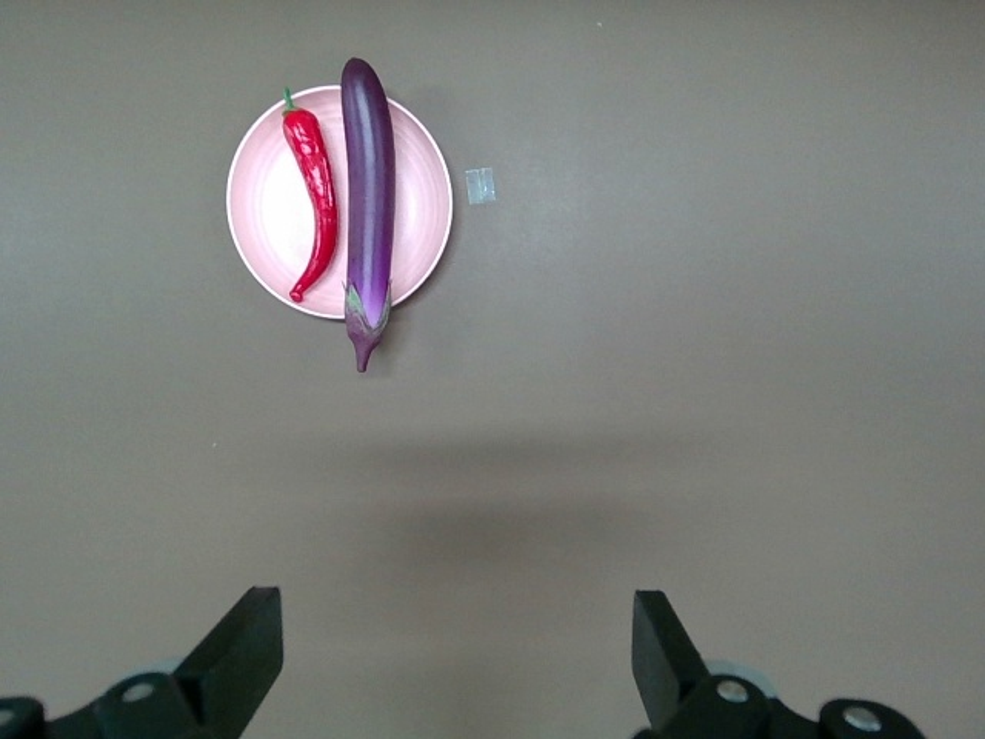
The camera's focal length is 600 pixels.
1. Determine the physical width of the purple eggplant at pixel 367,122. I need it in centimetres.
3.6
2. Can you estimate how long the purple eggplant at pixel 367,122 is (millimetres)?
229
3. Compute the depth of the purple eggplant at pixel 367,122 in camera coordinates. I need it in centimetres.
46.9
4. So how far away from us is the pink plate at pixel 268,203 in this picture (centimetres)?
53.0
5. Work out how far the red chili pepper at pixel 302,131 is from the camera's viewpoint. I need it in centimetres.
49.7
